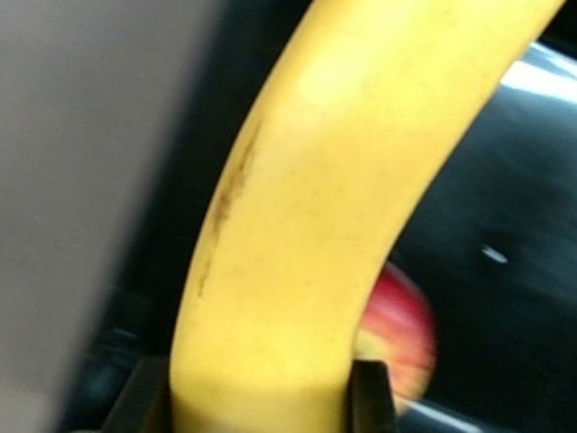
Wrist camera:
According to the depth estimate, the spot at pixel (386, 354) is thirty-two centimetres from the camera.
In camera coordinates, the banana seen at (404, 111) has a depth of twelve centimetres.
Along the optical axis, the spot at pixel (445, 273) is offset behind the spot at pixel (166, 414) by twenty-two centimetres.
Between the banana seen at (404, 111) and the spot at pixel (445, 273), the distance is twenty-seven centimetres.
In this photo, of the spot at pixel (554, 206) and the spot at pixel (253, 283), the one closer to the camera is the spot at pixel (253, 283).
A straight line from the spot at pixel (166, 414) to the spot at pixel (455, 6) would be ten centimetres long.
